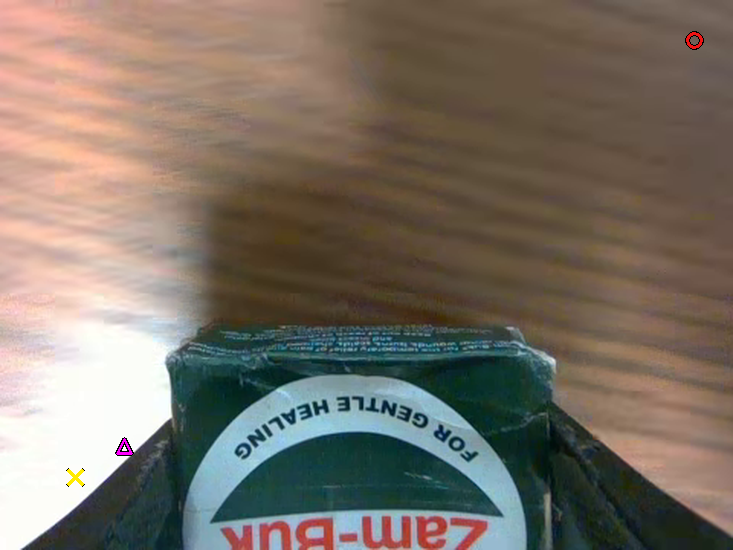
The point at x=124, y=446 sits 0.102 metres from the camera.
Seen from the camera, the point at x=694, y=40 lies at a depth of 0.109 metres.
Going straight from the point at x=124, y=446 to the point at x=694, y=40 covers 0.150 metres.
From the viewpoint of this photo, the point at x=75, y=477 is 0.101 metres away.
